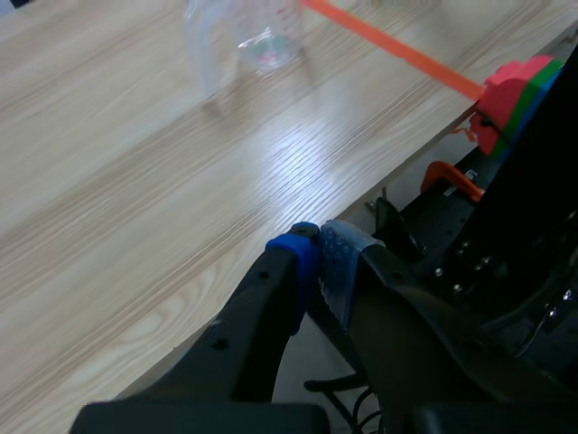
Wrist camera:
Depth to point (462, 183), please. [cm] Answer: Around 51 centimeters.
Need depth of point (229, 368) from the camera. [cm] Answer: It's about 6 centimeters away.
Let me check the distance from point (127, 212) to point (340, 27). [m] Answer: About 0.31 meters apart.
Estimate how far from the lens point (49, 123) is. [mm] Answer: 398 millimeters or so.
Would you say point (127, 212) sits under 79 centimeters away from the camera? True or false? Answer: True.
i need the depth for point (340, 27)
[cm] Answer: Somewhere near 40 centimeters.
